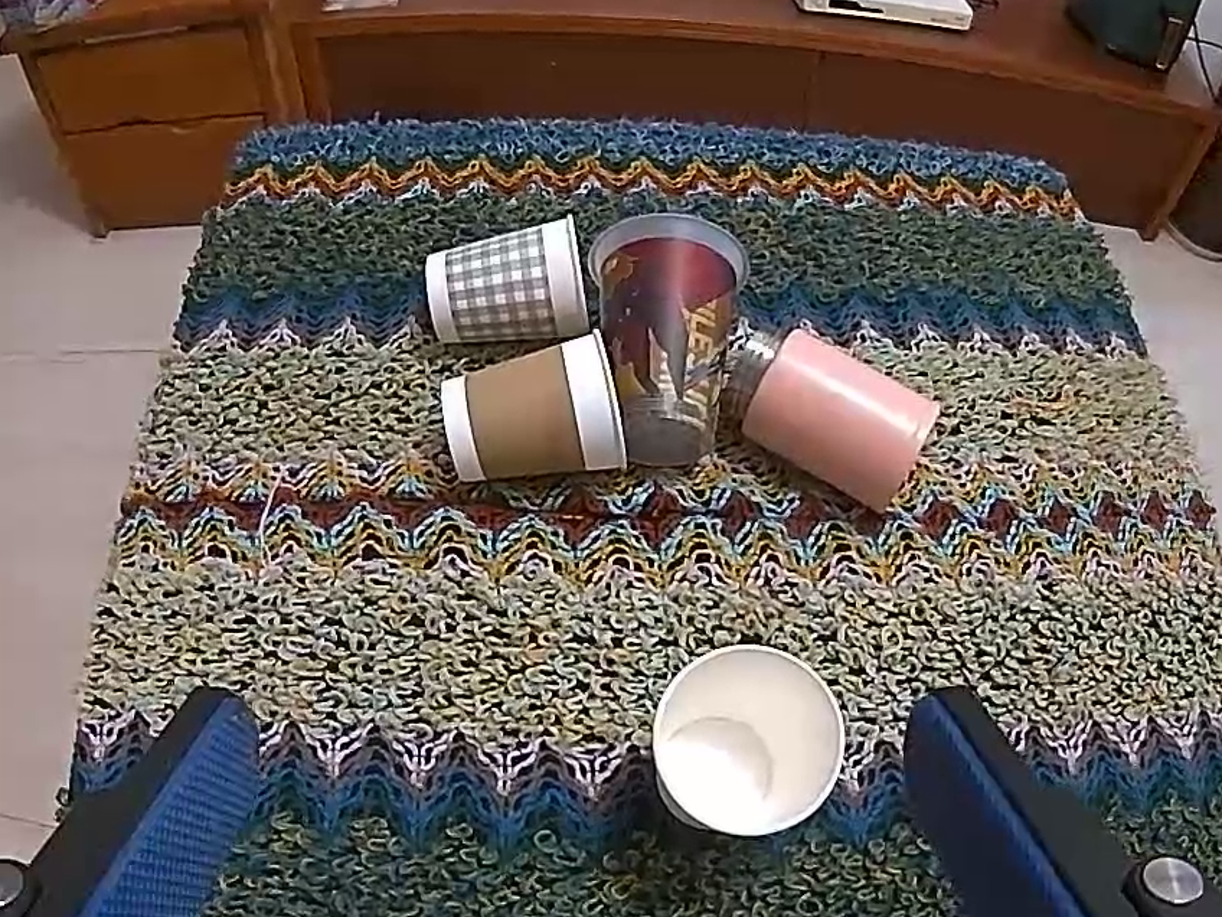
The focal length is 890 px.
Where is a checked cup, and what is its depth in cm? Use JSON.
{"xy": [506, 280], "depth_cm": 46.9}
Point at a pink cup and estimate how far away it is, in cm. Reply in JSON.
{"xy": [837, 413], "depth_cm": 42.4}
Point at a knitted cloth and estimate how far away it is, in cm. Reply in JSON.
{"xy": [571, 561], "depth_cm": 44.0}
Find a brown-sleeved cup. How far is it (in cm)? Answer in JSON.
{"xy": [535, 405], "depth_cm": 42.0}
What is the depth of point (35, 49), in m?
1.122
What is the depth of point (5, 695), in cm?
102.2
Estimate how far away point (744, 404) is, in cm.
44.6
